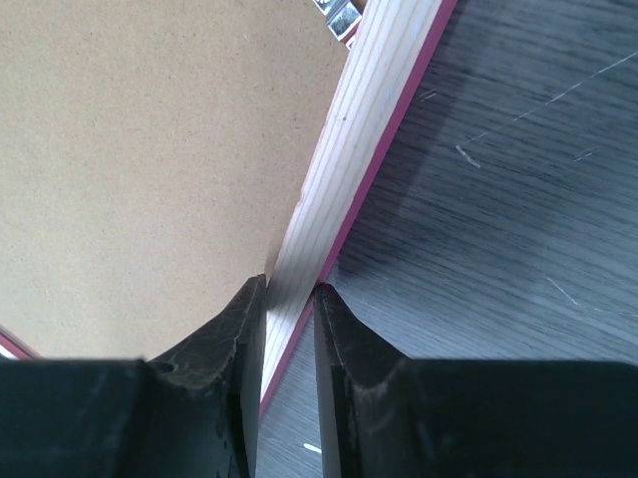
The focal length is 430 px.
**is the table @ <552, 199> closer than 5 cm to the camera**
No

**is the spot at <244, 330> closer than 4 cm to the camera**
No

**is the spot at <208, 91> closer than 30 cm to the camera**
Yes

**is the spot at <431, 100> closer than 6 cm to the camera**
No

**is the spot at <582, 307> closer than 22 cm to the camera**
Yes

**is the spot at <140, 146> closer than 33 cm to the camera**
Yes

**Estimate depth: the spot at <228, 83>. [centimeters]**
13.0 cm

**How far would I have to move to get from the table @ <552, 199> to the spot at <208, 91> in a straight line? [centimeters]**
10.3 cm

